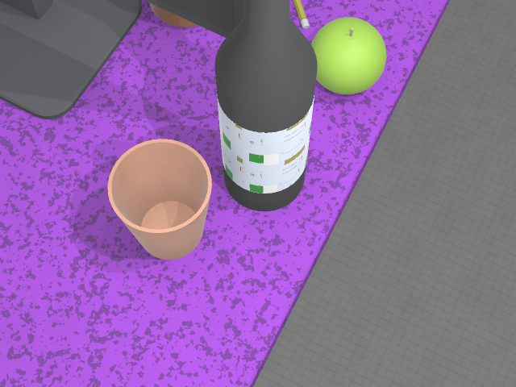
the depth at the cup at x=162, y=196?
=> About 779 millimeters.
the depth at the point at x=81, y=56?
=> About 847 millimeters.
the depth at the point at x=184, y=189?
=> About 765 millimeters.
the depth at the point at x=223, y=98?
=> About 638 millimeters.
